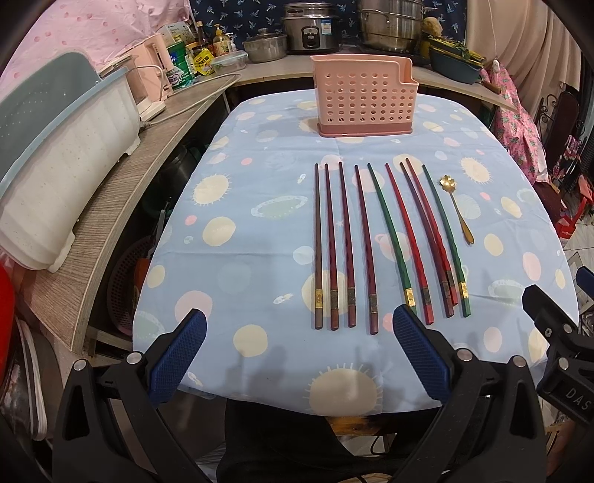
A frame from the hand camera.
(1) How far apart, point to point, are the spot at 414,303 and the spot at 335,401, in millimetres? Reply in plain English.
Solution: About 122 mm, straight-line.
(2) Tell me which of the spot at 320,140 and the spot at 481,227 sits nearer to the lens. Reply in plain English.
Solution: The spot at 481,227, it seems.
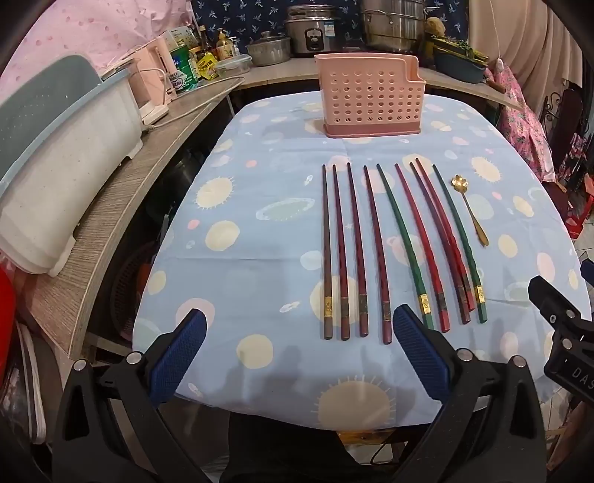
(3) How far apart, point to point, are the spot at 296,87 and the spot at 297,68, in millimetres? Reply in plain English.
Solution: About 108 mm, straight-line.
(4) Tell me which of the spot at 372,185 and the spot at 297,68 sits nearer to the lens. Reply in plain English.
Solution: The spot at 372,185, it seems.
